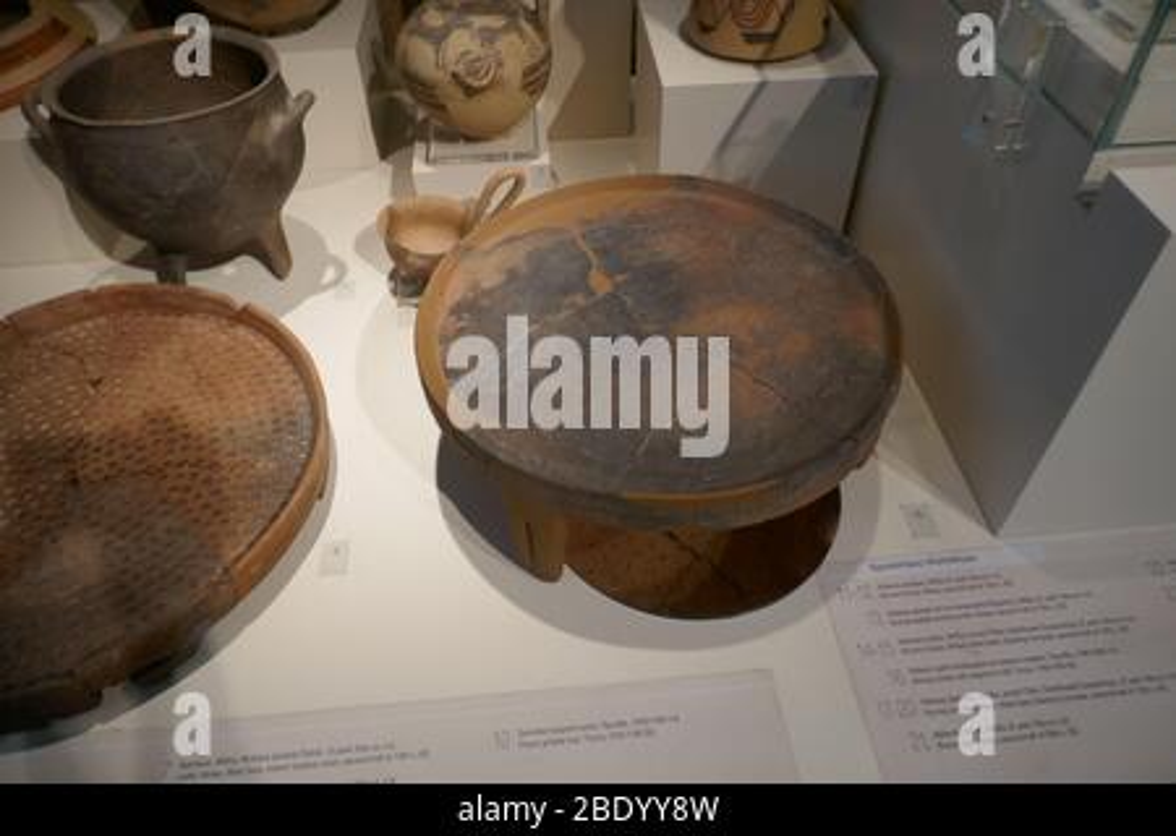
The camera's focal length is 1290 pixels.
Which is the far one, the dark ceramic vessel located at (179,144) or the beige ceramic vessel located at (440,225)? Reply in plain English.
Depth comparison of the dark ceramic vessel located at (179,144) and the beige ceramic vessel located at (440,225): the farther is the beige ceramic vessel.
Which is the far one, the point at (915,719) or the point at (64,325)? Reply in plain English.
Depth comparison of the point at (915,719) and the point at (64,325): the farther is the point at (64,325).
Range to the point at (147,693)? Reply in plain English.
In camera coordinates, the point at (147,693) has a depth of 87.4 cm.
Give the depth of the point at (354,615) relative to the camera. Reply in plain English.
The depth at the point at (354,615) is 91.5 cm.
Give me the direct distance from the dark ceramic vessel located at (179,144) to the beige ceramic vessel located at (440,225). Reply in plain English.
Going straight from the dark ceramic vessel located at (179,144) to the beige ceramic vessel located at (440,225) covers 25.2 cm.
